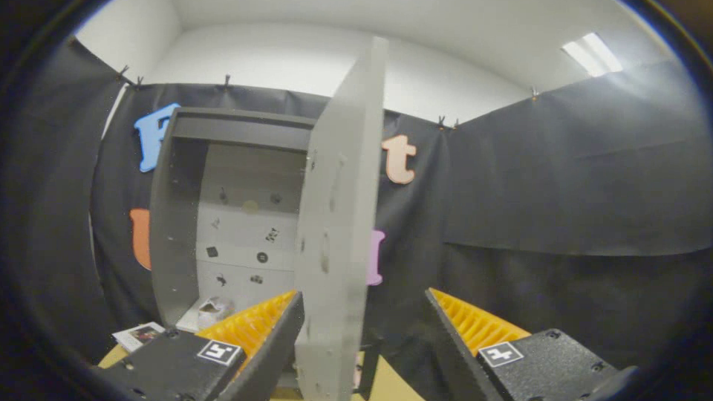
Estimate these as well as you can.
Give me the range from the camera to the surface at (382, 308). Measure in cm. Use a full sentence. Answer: The distance from the camera to the surface at (382, 308) comes out to 112.6 centimeters.
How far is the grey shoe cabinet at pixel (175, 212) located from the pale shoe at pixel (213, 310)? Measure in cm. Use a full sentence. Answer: distance from the grey shoe cabinet at pixel (175, 212) to the pale shoe at pixel (213, 310) is roughly 34.6 centimeters
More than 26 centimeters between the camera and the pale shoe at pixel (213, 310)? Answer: Yes.
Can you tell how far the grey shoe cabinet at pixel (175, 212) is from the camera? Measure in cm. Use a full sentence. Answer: The camera is separated from the grey shoe cabinet at pixel (175, 212) by 53.9 centimeters.
